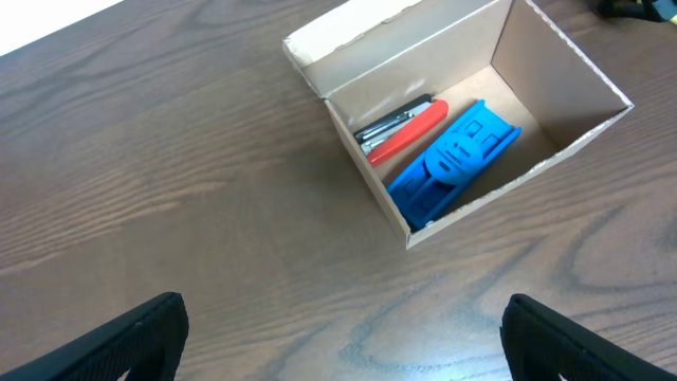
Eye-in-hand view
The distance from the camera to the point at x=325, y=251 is 35.9 cm.
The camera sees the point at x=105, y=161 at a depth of 44.3 cm.
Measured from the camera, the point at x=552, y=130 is 34.1 cm away.
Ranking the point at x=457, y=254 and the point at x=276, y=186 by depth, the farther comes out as the point at x=276, y=186.
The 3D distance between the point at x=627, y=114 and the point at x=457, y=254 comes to 22.3 cm.
